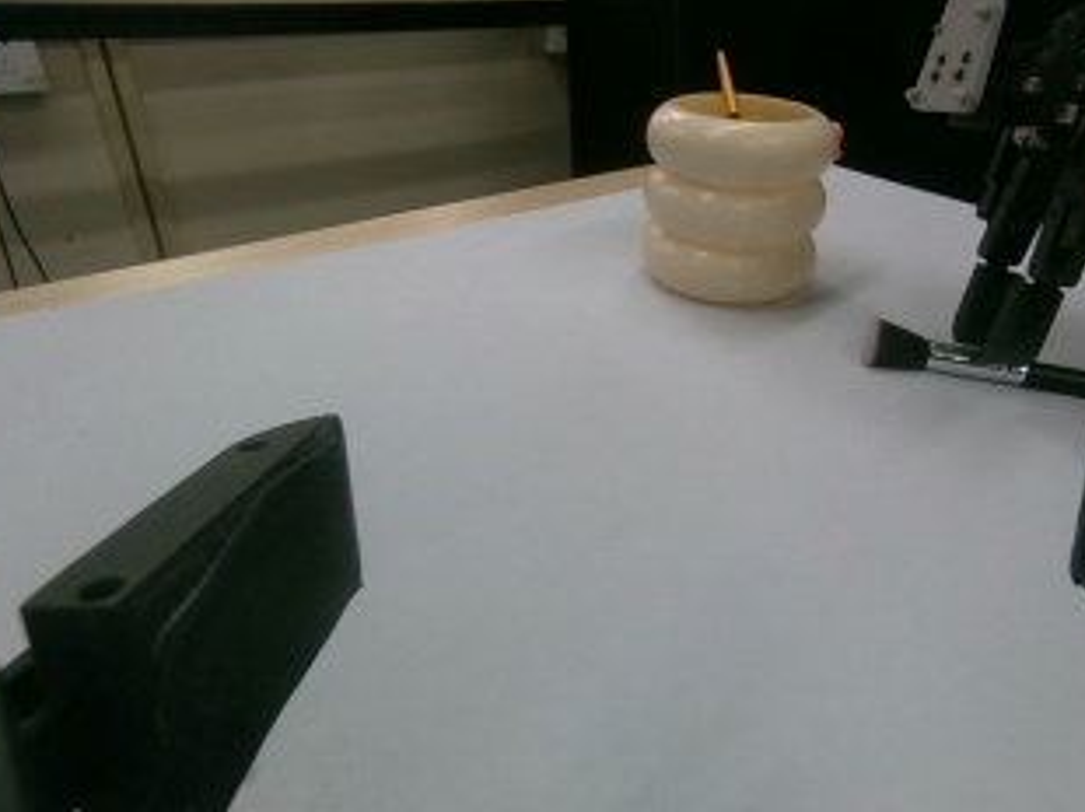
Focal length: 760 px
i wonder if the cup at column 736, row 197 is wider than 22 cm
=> no
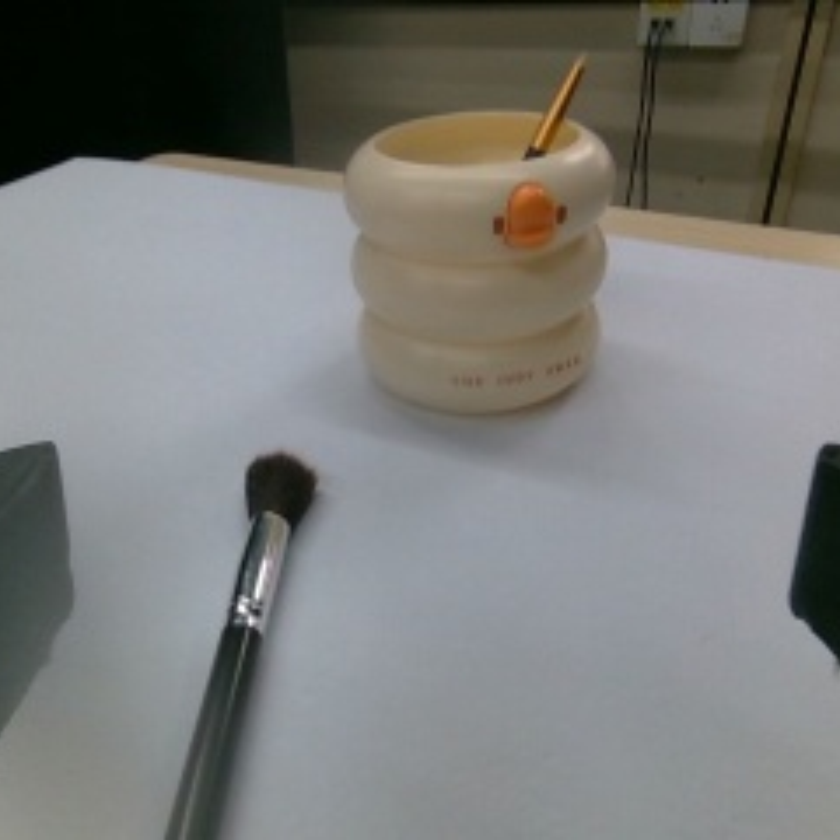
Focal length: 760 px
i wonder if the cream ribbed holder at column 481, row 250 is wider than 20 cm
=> no
